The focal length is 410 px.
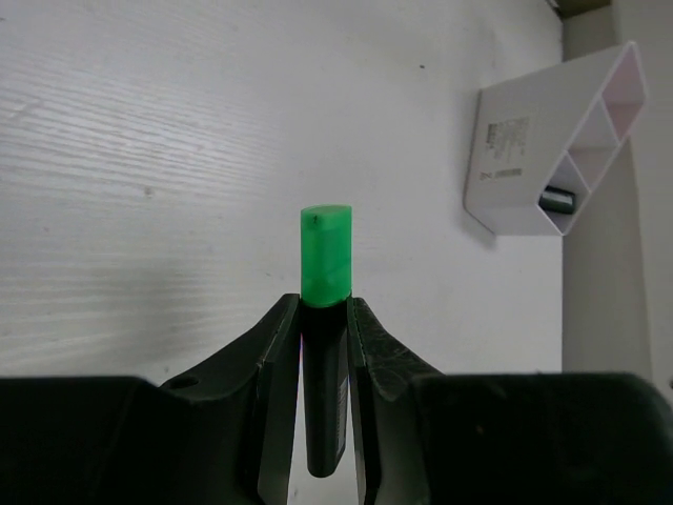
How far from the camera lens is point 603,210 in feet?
2.21

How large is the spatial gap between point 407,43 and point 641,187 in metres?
0.51

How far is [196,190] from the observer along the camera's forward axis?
20.8cm

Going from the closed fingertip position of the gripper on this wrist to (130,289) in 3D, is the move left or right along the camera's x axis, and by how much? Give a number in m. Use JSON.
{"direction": "left", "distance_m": 0.089}

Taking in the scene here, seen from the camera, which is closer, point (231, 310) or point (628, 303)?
point (231, 310)

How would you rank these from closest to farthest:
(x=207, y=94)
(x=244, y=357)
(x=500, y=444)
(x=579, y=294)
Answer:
(x=500, y=444)
(x=244, y=357)
(x=207, y=94)
(x=579, y=294)

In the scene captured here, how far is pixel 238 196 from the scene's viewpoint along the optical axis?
0.23 m

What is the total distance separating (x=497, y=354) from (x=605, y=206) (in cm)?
37.6

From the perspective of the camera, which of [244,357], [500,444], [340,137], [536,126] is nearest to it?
[500,444]

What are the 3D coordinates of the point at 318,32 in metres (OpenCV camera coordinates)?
(-0.014, -0.148, 0.267)

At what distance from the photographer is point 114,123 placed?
18.0 centimetres

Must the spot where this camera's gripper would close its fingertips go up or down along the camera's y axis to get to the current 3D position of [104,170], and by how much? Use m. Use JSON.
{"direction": "up", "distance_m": 0.054}

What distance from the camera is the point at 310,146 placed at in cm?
26.4

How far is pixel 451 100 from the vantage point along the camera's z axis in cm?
39.4

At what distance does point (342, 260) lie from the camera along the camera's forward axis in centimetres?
14.2

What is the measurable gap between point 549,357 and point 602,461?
664 mm

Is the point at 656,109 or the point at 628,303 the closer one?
the point at 656,109

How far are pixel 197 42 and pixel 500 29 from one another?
403 mm

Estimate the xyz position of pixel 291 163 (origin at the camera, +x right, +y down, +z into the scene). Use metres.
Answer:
(-0.029, -0.058, 0.253)

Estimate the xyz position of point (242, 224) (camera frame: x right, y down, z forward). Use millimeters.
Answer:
(-54, -19, 228)

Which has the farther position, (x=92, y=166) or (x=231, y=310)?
(x=231, y=310)

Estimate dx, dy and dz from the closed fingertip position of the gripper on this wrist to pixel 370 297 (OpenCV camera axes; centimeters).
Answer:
(2.9, 1.3, 15.9)

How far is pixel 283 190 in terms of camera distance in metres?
0.25

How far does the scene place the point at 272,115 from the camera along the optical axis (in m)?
0.24

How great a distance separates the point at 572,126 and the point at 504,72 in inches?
6.58

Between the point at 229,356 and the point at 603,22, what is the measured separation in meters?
0.82

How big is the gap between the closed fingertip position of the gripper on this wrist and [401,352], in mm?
63
